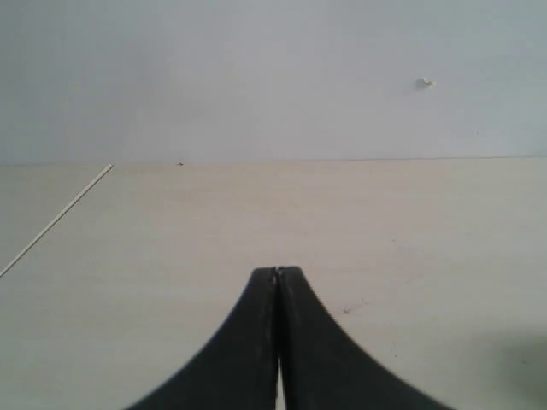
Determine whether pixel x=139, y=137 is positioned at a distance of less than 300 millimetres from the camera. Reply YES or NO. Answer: NO
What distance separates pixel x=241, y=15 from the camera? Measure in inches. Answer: 22.8 inches
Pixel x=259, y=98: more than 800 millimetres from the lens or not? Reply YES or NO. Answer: NO
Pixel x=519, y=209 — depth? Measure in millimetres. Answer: 529 millimetres
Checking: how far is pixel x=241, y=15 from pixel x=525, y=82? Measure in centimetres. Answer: 40.7 centimetres
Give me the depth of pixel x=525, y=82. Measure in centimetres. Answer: 59.6 centimetres
